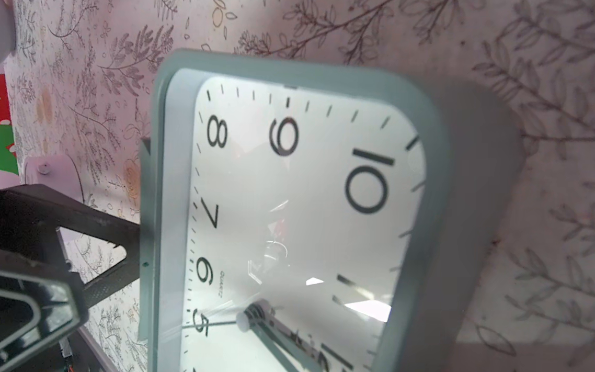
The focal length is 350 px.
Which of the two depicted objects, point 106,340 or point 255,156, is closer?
point 255,156

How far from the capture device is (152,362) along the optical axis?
0.459 feet

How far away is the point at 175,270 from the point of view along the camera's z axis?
0.132 metres

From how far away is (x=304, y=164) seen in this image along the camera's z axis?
0.347ft

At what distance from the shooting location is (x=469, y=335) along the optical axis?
101mm

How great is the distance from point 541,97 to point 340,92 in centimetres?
4.4

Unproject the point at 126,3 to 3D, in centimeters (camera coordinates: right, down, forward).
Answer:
(-10.6, -10.4, 21.3)

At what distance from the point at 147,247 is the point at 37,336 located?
4.5 cm

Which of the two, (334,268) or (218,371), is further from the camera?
(218,371)

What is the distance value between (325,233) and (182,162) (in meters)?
0.056

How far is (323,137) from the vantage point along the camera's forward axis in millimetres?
101

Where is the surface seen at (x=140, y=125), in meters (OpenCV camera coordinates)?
(-0.102, -0.036, 0.219)

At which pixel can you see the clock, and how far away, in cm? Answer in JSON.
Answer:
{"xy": [298, 256], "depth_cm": 11.0}

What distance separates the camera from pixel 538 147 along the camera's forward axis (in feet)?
0.291

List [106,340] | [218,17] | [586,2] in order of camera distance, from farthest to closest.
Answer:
[106,340]
[218,17]
[586,2]

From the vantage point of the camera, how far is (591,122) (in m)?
0.083

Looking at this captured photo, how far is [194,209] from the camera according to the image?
12.6cm

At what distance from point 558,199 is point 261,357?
89 millimetres
